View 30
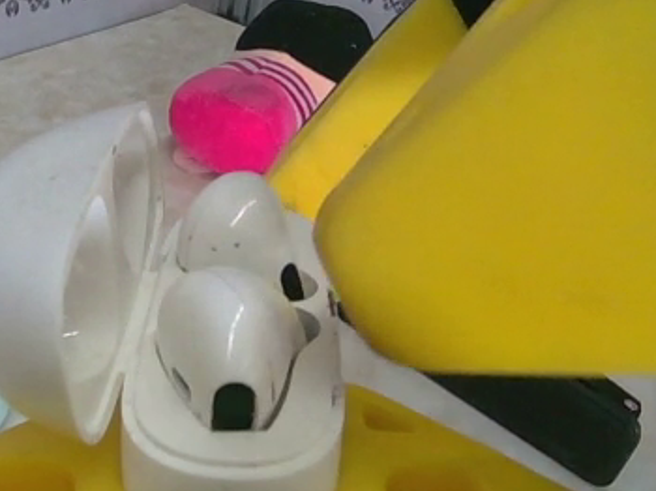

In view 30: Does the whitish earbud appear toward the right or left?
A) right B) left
B
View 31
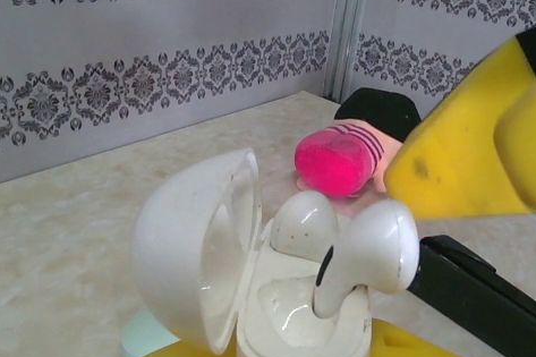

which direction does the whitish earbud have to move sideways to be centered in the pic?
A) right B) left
B
